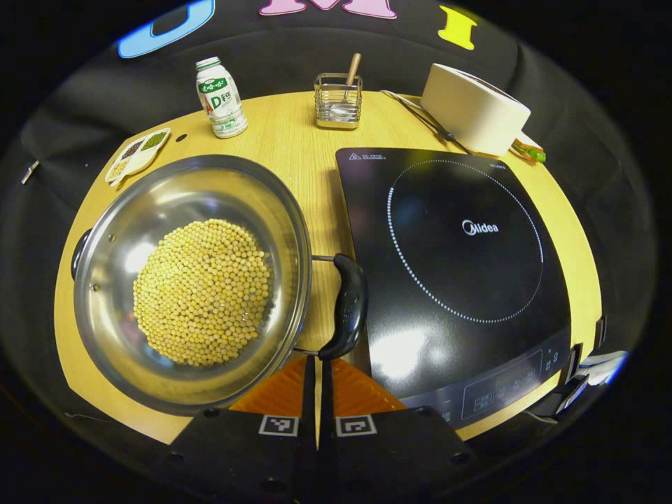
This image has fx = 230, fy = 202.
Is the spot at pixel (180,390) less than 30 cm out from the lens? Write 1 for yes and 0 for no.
1
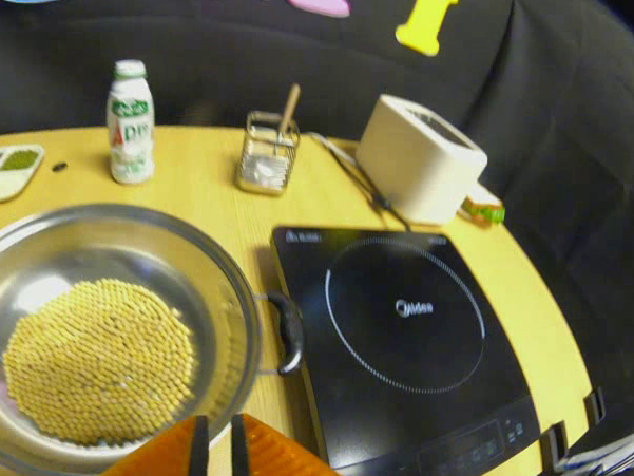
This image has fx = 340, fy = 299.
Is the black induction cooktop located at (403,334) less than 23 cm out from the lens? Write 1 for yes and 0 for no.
0
